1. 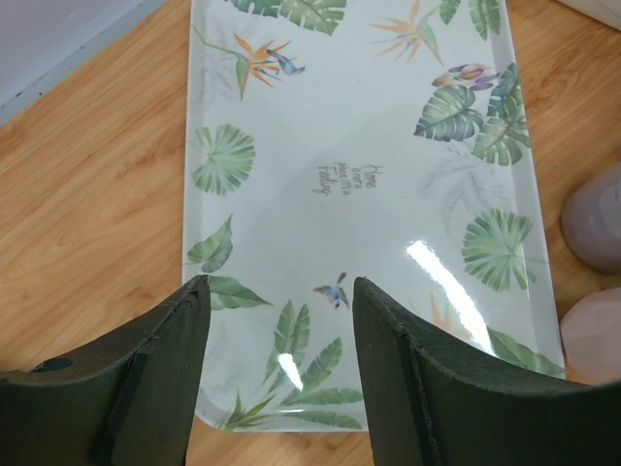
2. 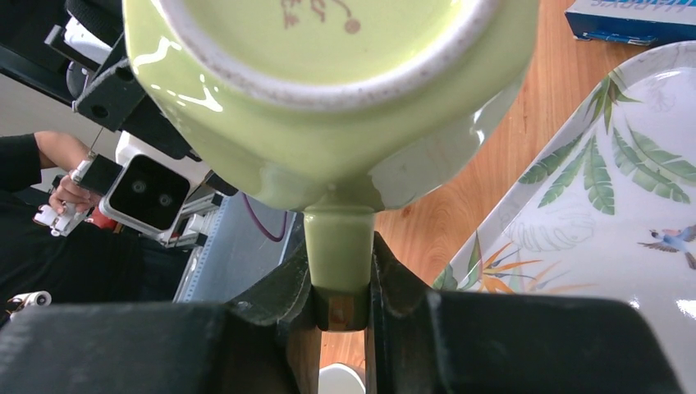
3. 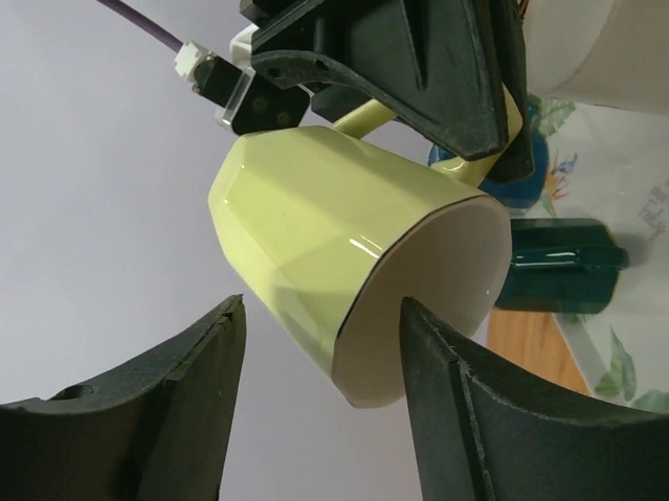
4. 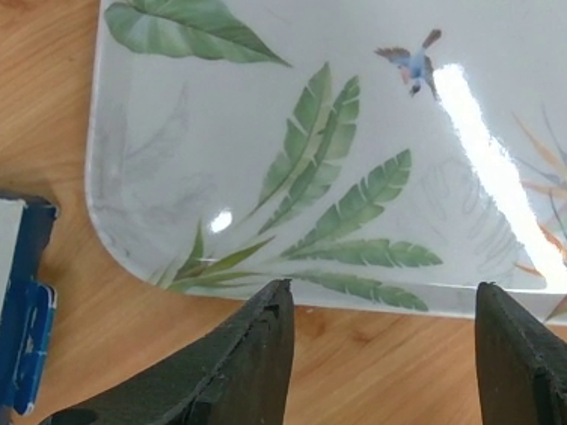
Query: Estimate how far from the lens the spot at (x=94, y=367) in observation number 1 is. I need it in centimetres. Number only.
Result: 6.9
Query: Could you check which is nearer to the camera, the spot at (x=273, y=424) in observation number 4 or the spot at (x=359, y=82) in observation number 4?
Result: spot at (x=273, y=424) in observation number 4
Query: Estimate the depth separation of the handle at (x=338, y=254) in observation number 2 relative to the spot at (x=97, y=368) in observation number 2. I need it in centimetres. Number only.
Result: 6.4
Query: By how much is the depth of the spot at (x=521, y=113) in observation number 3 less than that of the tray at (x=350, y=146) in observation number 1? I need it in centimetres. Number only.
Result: 23.7
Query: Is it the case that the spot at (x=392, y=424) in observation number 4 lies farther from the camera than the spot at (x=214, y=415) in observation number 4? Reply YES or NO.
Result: YES.
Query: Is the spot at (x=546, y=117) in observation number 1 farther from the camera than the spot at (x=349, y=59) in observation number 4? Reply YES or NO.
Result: YES.
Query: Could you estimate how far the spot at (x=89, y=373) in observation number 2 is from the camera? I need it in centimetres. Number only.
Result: 3.0
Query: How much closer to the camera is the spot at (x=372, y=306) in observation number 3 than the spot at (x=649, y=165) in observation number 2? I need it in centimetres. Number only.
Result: 12.0
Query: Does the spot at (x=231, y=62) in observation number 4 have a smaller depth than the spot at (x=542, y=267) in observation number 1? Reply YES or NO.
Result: YES.
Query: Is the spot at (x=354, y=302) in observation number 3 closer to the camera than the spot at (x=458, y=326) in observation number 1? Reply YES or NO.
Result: YES.
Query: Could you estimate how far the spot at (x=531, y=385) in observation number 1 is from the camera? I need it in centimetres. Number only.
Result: 6.3
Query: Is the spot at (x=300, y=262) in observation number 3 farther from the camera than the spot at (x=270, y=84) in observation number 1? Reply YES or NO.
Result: NO.
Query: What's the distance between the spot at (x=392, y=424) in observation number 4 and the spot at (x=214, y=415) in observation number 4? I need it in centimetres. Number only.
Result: 24.1
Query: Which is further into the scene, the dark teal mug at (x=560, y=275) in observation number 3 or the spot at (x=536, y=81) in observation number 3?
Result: dark teal mug at (x=560, y=275) in observation number 3
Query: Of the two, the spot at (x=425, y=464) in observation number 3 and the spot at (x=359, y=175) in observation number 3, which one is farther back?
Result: spot at (x=359, y=175) in observation number 3
